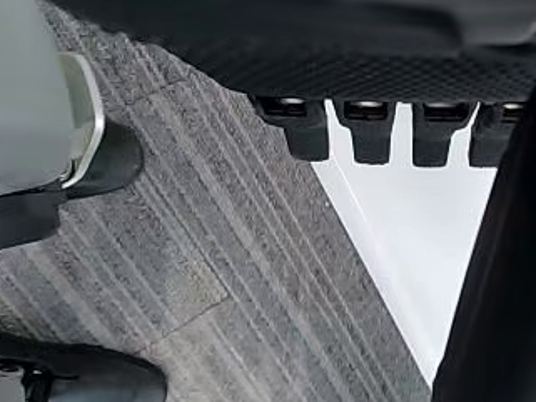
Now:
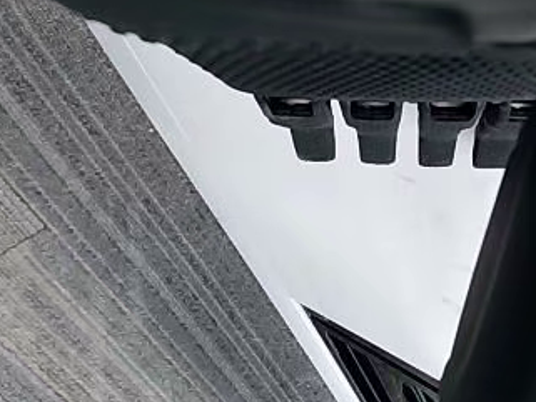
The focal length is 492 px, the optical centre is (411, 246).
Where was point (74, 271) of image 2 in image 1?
[249, 338]
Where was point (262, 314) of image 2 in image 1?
[414, 389]
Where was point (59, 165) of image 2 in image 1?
[246, 238]
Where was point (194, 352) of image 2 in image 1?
out of view
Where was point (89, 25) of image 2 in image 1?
hidden
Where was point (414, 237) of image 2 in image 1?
out of view
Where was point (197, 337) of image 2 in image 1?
out of view
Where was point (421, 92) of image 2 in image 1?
on the gripper
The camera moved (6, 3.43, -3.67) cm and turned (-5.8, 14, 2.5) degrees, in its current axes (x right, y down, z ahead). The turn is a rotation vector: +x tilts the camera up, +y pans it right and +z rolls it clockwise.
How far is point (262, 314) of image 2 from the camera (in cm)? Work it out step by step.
Same point in image 1: (414, 389)
Lens distortion: small
Corrected for the turn = (414, 389) rotated by (5.8, -14, -2.5) degrees = (298, 342)
Parallax in x = 298 - 262 = 36 px
Pixels from centre = 298 - 411 = -113 px
Depth = (focal length · move right - pixels from centre · move ahead) / parallax = (492 · 6 - (-113) · (-3.67)) / 36 = (2952 - 414.71) / 36 = 2537.29 / 36 = 70.5 cm
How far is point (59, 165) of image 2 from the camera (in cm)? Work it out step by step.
Same point in image 1: (246, 238)
Lens distortion: small
Corrected for the turn = (246, 238) rotated by (5.8, -14, -2.5) degrees = (94, 195)
Parallax in x = 94 - 59 = 35 px
Pixels from centre = 94 - 411 = -317 px
Depth = (focal length · move right - pixels from centre · move ahead) / parallax = (492 · 6 - (-317) · (-3.67)) / 35 = (2952 - 1163.39) / 35 = 1788.61 / 35 = 51.1 cm
